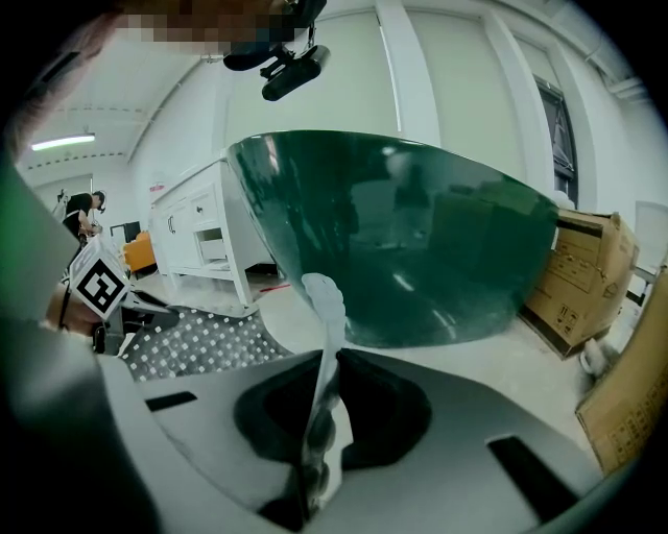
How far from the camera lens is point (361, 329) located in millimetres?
444

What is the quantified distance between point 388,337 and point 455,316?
0.207m

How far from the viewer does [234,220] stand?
0.695 metres

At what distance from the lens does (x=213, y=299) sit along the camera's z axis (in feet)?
2.895

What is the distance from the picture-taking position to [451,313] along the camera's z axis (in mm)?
367

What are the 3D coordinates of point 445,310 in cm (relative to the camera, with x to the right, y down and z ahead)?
(29.1, 10.4, 36.4)

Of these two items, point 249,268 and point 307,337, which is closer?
point 307,337

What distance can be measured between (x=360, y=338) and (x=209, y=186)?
3.094 feet

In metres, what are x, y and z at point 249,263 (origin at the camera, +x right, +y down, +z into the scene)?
(-0.493, -0.045, 0.844)

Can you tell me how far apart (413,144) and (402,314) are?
37.4cm

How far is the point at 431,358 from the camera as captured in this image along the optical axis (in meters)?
0.432

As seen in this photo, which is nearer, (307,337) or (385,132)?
(307,337)

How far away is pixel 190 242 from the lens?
782mm

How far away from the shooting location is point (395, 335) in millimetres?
444

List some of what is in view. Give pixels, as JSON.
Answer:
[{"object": "dark green bathtub", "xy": [418, 240]}]

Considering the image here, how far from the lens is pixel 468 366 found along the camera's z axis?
0.367m

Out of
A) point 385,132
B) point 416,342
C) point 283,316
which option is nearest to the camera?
point 416,342

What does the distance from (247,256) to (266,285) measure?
30.2 centimetres
